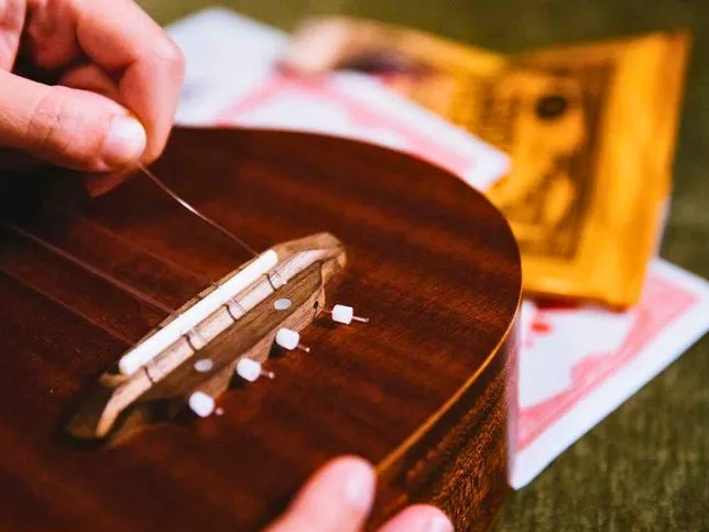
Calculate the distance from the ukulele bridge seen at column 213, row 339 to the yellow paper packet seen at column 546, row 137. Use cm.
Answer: 20.2 centimetres.
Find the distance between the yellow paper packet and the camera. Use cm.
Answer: 47.1 centimetres.
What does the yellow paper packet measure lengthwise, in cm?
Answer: 15.0 centimetres.
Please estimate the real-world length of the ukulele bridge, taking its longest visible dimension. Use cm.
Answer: 8.1 centimetres.
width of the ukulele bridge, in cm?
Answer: 2.3 centimetres.
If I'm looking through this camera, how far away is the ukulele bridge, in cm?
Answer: 31.7 centimetres.
